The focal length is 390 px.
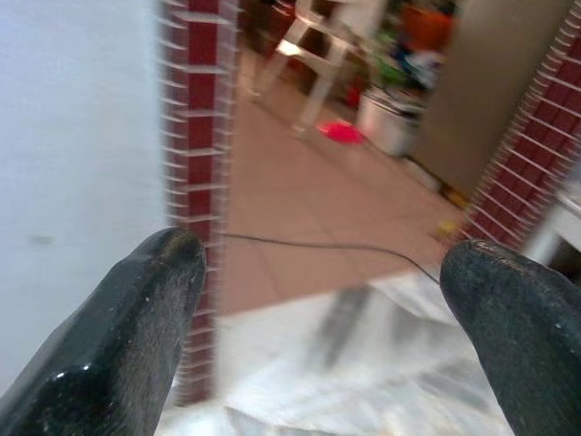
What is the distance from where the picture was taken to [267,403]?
862 millimetres

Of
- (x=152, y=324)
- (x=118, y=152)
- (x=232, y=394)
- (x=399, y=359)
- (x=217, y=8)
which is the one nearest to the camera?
(x=152, y=324)

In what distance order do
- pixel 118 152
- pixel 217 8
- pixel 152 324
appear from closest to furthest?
pixel 152 324, pixel 217 8, pixel 118 152

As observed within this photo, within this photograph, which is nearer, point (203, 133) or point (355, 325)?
point (203, 133)

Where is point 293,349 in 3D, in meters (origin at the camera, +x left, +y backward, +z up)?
(-0.009, -0.977, -0.330)

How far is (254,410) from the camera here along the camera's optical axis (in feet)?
2.77

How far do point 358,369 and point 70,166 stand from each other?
2.605 feet

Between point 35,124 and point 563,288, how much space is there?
19.07 inches

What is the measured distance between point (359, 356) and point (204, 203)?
66.8 centimetres

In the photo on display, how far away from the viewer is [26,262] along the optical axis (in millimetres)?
509

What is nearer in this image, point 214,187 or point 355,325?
point 214,187

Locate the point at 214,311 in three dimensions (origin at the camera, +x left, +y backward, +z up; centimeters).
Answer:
(13.6, -70.2, -16.8)

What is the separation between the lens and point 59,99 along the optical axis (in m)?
0.41

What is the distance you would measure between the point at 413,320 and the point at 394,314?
0.06 m

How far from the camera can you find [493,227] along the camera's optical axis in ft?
3.78

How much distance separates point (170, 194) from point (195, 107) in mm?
123

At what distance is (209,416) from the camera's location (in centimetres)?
82.3

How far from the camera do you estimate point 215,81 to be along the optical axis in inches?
17.24

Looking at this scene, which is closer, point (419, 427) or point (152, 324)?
point (152, 324)

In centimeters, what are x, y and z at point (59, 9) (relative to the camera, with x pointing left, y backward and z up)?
(21.4, -36.5, 19.4)

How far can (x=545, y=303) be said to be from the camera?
0.07 meters

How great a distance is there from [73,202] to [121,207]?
5.5cm

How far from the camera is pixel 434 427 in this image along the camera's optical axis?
2.893ft
